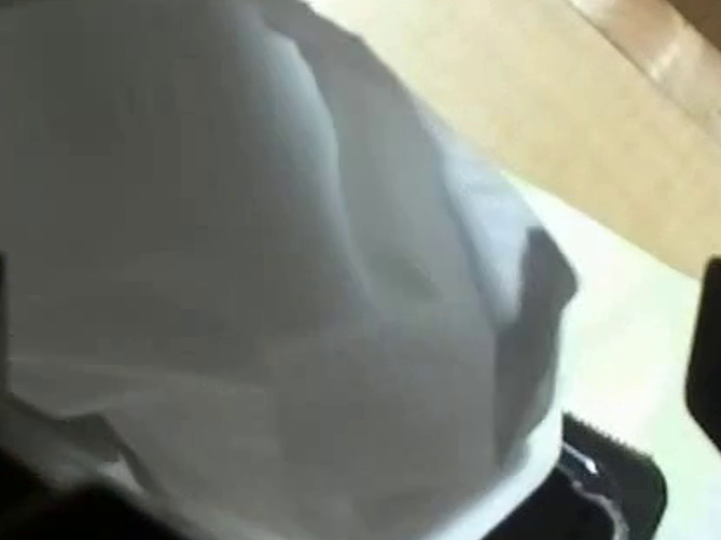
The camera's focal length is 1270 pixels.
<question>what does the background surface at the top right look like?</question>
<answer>It's a light tan, wood-like surface with a browner strip near the corner.</answer>
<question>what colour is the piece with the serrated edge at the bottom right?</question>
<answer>It's black.</answer>
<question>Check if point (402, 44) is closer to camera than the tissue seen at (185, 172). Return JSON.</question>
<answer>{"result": false}</answer>
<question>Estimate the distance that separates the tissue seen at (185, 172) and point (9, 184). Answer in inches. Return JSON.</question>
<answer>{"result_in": 1}</answer>
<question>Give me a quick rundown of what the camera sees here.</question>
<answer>A large, creased sheet of thin white or grey material, like paper or cloth, fills most of the view and is mostly in shadow. Black parts, probably the gripper's, show at the edges and lower right. Behind it there's a bright pale area and a tan surface.</answer>
